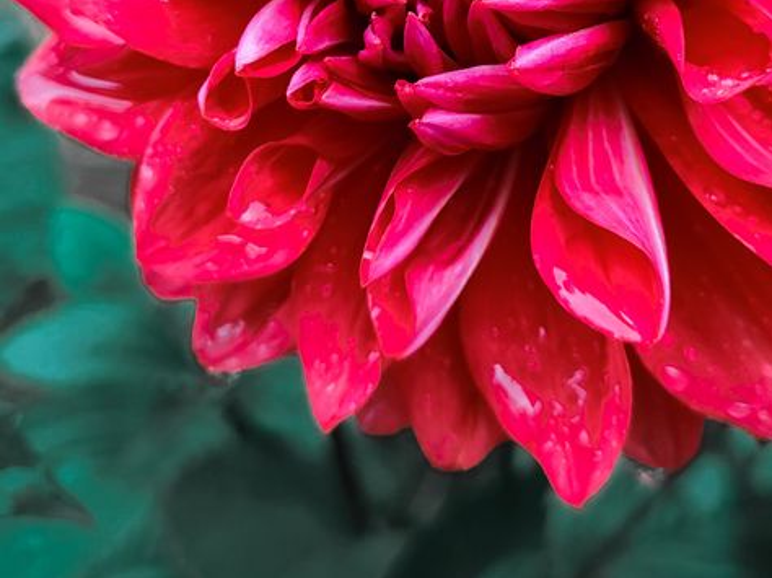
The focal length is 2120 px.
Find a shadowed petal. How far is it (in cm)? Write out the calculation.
Location: (601, 222)
Edges: (583, 95), (618, 336)
Size in the image = √((618 - 583)² + (336 - 95)²) = 244 px
Physical size ≈ 3.3 cm
Distance from the camera = focal length × physical size / size in the image = 2120 × 3.3 / 244 = 28.7 cm
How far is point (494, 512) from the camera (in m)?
0.402
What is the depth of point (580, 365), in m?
0.296
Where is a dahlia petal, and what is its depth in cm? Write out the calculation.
Location: (543, 365)
Edges: (491, 248), (600, 487)
Size in the image = √((600 - 491)² + (487 - 248)²) = 263 px
Physical size ≈ 3.7 cm
Distance from the camera = focal length × physical size / size in the image = 2120 × 3.7 / 263 = 29.8 cm
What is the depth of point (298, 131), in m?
0.310
